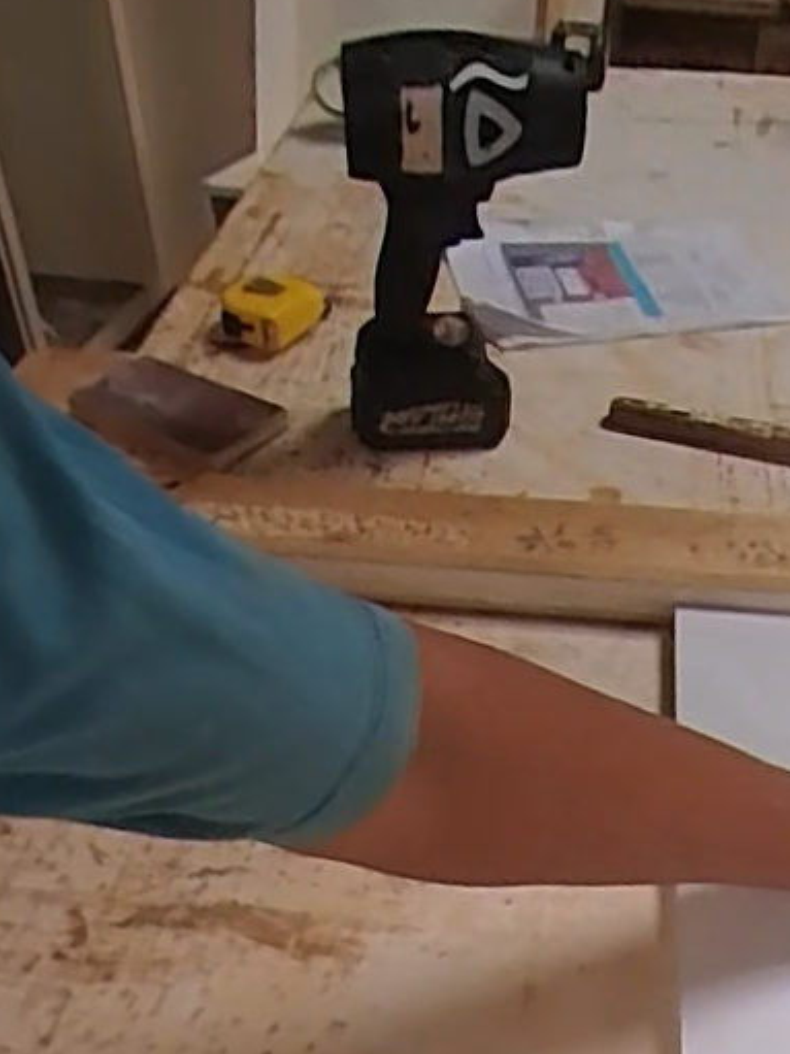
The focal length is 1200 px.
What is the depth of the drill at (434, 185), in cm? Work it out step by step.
Opposite edges: (472, 31), (485, 449)
Physical size ≈ 28.5 cm
Size in pixels = sqrt((485 - 472)^2 + (449 - 31)^2) = 418 px
Distance from the camera = focal length * physical size / size in pixels = 1200 * 28.5 / 418 = 81.8 cm
